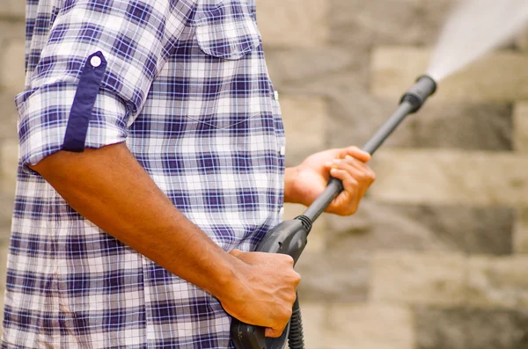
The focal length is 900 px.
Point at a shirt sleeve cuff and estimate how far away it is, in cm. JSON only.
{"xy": [55, 120], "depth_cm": 109.3}
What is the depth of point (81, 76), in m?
1.097
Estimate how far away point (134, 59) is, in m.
1.128
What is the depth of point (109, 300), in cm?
121.7
